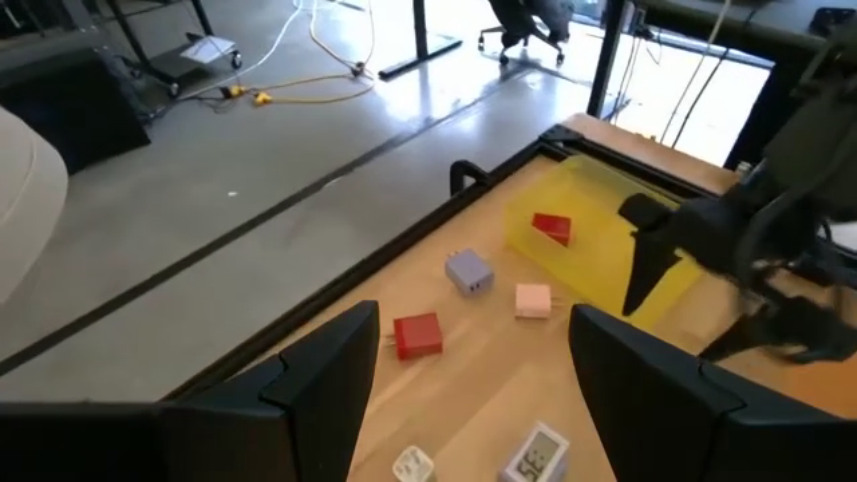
The span of the pink block from edge to edge is 4.6cm.
